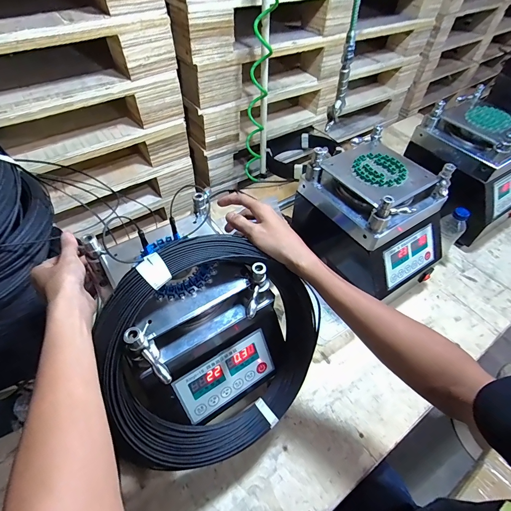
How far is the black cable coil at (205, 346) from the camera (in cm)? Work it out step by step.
Edges: (208, 234), (208, 466)
Real span: about 32.4 cm
Span in pixels = 466 - 234 = 232 px
Focal length: about 300 px
Depth = focal length * real span / span in pixels = 300 * 32.4 / 232 = 41.9 cm
